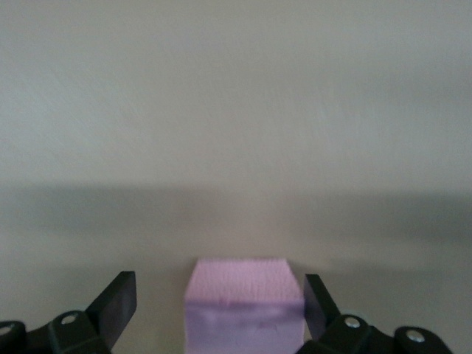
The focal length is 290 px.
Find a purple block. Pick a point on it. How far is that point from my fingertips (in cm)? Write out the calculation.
Where the fingertips would meet: pixel (220, 288), depth: about 16.4 cm
Purple block: pixel (245, 302), depth: about 14.7 cm
Ahead = object depth - fingertip depth = 14.7 - 16.4 = -1.7 cm
Right of the fingertips: about 1.4 cm
Down from the fingertips: about 0.1 cm
Total distance = sqrt(ahead^2 + right^2 + down^2) = sqrt((-1.7)^2 + 1.4^2 + 0.1^2) = 2.2 cm
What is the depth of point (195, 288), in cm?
15.9
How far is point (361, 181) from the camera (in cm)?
19.4
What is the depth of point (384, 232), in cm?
19.7
